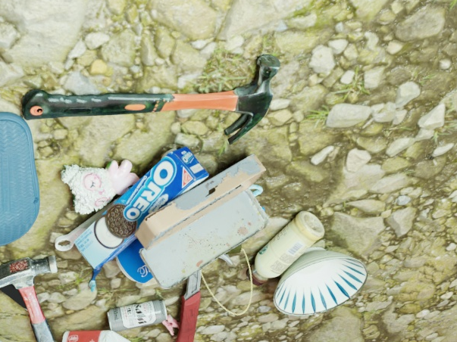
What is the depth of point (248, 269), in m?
1.101
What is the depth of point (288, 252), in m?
1.189
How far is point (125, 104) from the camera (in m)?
0.903
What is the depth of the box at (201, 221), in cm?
100.9
